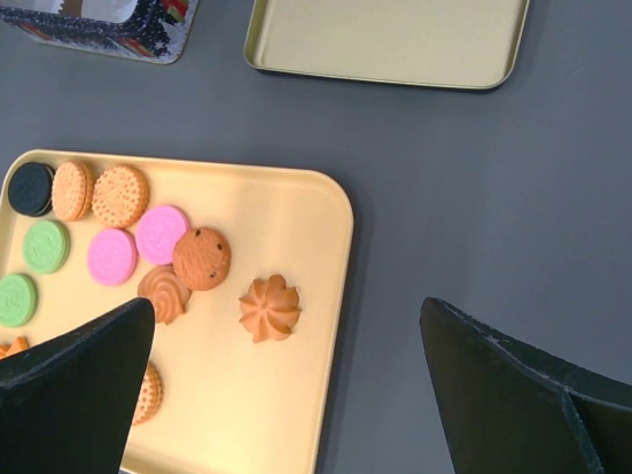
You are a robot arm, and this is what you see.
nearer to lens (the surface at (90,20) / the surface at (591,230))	surface at (591,230)
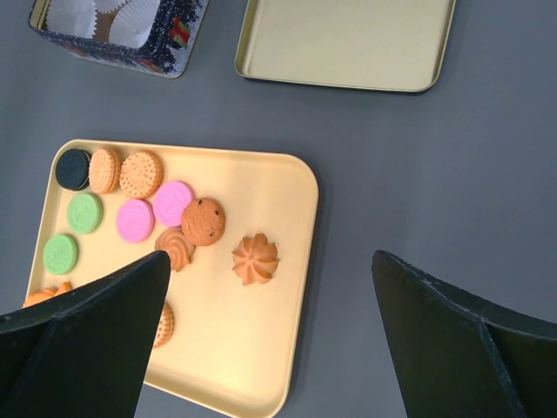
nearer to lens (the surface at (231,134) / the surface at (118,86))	surface at (231,134)
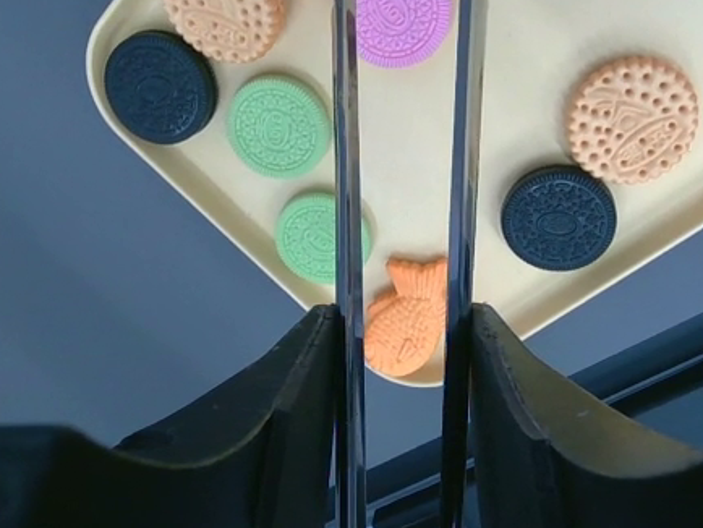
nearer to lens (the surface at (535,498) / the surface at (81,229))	surface at (535,498)
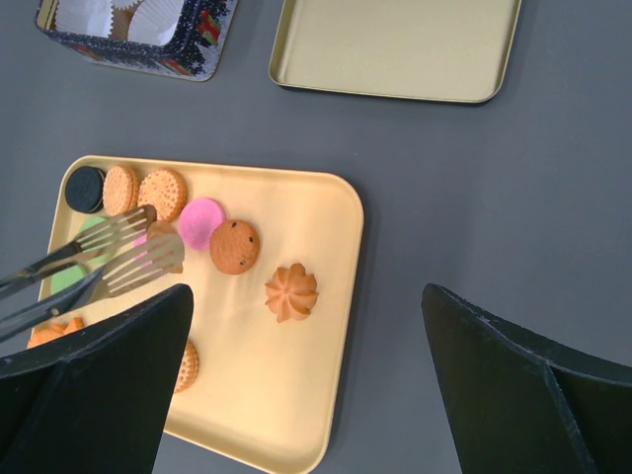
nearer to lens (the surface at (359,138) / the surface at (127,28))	surface at (359,138)
